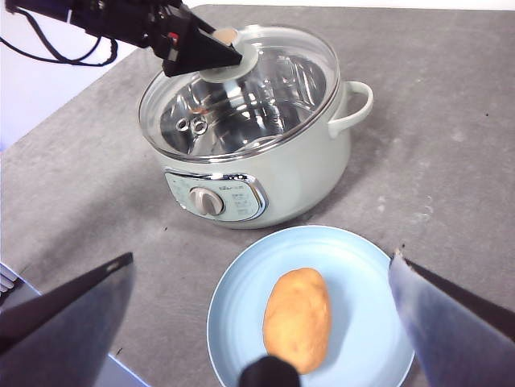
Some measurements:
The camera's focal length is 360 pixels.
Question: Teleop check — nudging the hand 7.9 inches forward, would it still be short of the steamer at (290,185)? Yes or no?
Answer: yes

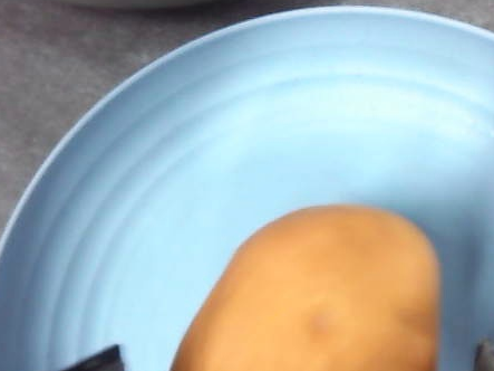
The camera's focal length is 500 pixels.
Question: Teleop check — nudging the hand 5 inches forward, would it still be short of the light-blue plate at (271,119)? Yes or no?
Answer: no

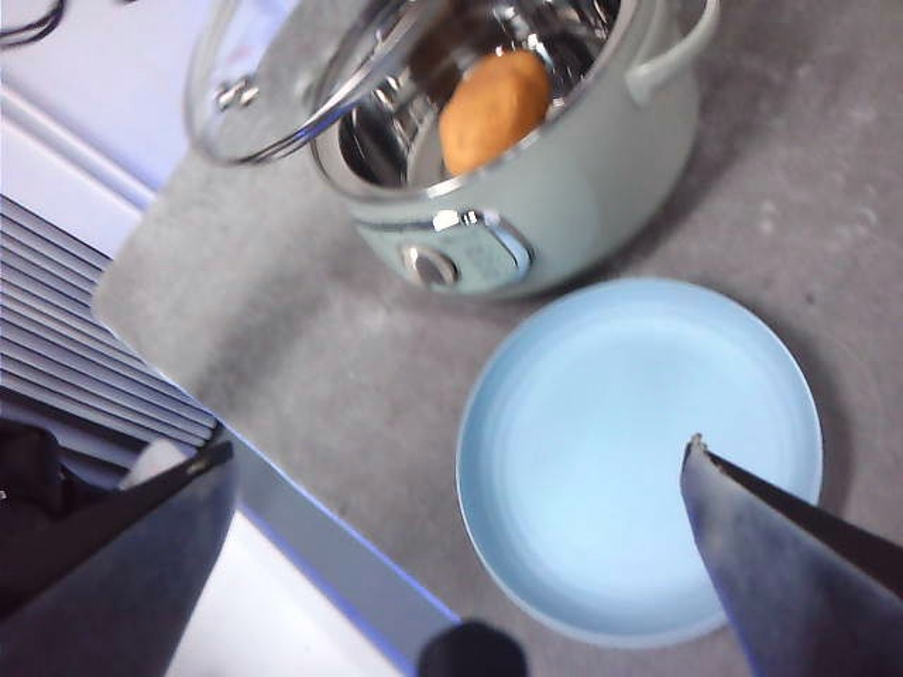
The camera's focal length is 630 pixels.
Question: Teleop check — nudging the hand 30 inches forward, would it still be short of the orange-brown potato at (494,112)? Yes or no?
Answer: no

